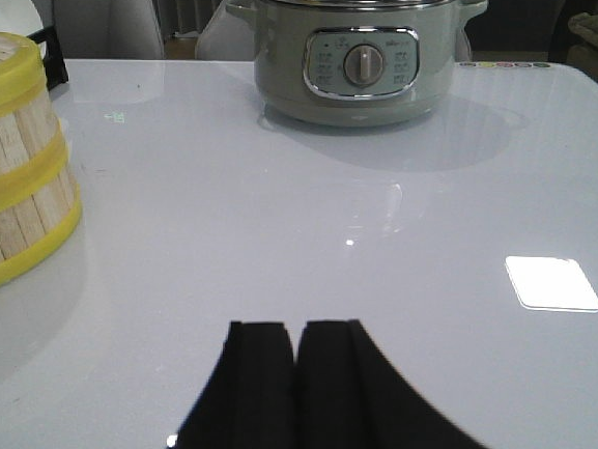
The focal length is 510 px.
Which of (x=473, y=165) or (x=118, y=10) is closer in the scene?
(x=473, y=165)

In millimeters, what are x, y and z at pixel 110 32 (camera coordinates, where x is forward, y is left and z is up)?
(933, 345, 350)

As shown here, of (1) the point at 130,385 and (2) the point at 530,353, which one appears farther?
(2) the point at 530,353

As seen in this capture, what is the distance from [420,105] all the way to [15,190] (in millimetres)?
414

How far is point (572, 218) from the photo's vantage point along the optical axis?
1.446ft

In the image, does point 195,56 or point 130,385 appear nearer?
point 130,385

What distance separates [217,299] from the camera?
1.164 feet

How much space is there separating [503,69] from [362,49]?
374 millimetres

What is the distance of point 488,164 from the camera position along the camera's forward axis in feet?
1.723

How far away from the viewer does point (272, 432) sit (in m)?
0.079

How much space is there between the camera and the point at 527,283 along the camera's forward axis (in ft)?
1.210

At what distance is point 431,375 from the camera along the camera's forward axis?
30.1 cm

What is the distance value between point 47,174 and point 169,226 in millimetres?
101

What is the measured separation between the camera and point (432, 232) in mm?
423

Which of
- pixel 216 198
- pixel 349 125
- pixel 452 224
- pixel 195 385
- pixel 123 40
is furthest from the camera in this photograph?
pixel 123 40

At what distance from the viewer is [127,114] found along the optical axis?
0.646m

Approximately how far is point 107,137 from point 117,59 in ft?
1.035

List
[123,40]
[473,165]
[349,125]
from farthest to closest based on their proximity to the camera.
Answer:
[123,40]
[349,125]
[473,165]

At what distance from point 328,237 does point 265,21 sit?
0.283 metres

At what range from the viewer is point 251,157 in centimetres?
54.4

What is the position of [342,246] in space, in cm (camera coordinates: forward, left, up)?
(40.8, -3.5, -1.7)

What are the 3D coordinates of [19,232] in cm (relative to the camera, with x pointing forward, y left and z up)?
(36.9, 20.2, -0.6)

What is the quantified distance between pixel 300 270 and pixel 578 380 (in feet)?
0.616
